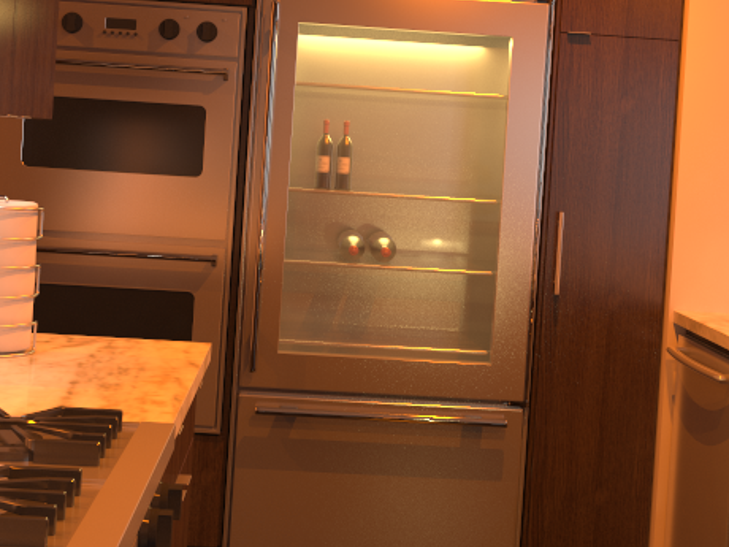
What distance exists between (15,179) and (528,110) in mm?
1573

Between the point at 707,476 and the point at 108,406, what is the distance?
218 centimetres

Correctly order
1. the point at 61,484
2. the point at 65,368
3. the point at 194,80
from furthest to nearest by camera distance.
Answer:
the point at 194,80 > the point at 65,368 > the point at 61,484

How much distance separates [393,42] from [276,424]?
4.00 ft

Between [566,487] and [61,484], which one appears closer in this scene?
[61,484]

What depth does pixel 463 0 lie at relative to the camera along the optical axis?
4240mm

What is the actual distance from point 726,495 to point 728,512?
0.15 feet

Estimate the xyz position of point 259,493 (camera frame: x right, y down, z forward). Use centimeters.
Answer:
(-32, 67, 436)

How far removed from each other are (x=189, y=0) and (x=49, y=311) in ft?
3.39

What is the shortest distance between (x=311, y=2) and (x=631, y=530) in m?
1.91

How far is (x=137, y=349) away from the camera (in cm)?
290

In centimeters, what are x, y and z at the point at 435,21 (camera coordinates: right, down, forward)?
(22, -77, 424)

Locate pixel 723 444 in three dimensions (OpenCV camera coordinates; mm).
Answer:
(969, 460, 3827)

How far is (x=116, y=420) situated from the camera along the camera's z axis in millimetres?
2062

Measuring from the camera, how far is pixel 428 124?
430 cm

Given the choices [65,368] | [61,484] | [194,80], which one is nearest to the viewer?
[61,484]

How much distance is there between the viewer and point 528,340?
171 inches

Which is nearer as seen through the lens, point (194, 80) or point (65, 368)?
point (65, 368)

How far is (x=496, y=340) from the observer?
14.2 feet

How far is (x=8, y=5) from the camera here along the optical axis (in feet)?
8.17

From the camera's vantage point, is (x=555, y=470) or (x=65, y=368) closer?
(x=65, y=368)

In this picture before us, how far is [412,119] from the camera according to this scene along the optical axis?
4.29 m

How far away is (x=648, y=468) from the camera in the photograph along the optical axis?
4.42 metres
